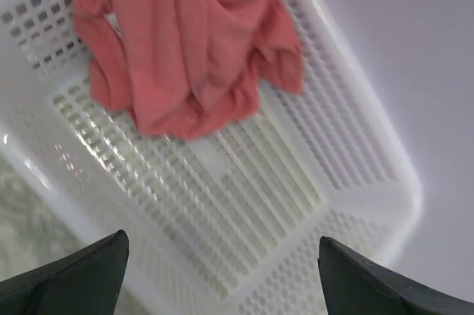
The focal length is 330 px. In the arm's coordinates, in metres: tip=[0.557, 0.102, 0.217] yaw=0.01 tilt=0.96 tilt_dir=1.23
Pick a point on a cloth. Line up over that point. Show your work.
Cloth: at (186, 63)
Spot straight below the gripper: (144, 219)
Gap right in the image ≈ 0.013 m
Gap up in the image ≈ 0.121 m
Image right, in the arm's axes = (cos(yaw), sin(yaw)) = (cos(0.01), sin(0.01)) = (1.000, 0.010)
Image up, in the arm's axes = (-sin(yaw), cos(yaw)) = (-0.010, 1.000)
Move = gap right × image right + gap up × image up = 0.013 × (1.000, 0.010) + 0.121 × (-0.010, 1.000) = (0.012, 0.121) m
New position = tip + move = (0.557, 0.102) + (0.012, 0.121) = (0.569, 0.223) m
Distance to move = √(0.012² + 0.121²) = 0.122 m
Lined up already (within 0.02 m)? 0.122 ≥ 0.02, so no
